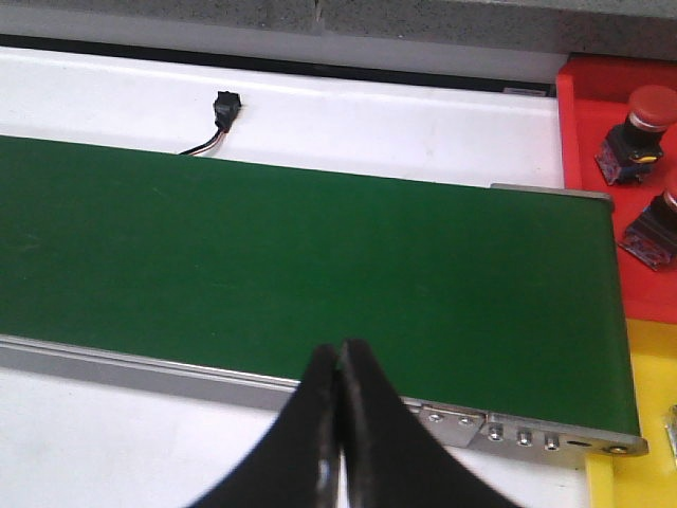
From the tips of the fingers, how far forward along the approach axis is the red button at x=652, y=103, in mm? Around 283 mm to go.
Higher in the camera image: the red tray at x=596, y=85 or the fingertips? In the camera image, the red tray at x=596, y=85 appears higher than the fingertips.
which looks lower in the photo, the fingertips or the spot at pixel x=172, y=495 In the photo, the spot at pixel x=172, y=495 appears lower than the fingertips.
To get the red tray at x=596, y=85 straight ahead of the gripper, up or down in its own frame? It's up in the gripper's frame.
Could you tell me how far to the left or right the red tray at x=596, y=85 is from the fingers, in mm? From here, 224 mm right.
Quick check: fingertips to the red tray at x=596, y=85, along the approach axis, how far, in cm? 38.6 cm in the pointing direction.
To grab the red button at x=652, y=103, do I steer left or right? Pretty sure it's right.
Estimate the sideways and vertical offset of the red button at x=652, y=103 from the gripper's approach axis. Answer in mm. Go 217 mm right and 32 mm up.
